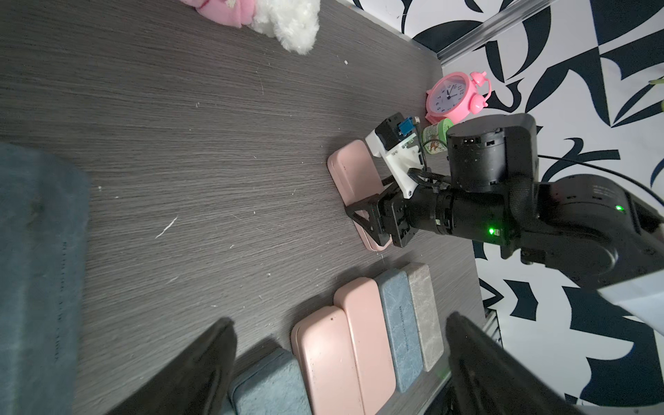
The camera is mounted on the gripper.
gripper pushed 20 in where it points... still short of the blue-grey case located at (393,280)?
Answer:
no
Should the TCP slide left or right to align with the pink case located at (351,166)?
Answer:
right
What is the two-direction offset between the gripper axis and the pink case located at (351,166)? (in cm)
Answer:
right by 2.1, down by 2.6
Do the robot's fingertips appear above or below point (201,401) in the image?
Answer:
above
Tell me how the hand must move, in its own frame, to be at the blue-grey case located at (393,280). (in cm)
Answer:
right by 8.8, down by 18.3, forward by 21.1
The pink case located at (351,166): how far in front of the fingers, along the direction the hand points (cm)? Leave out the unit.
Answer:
26.7
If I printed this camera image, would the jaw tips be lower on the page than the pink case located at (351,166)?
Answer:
yes
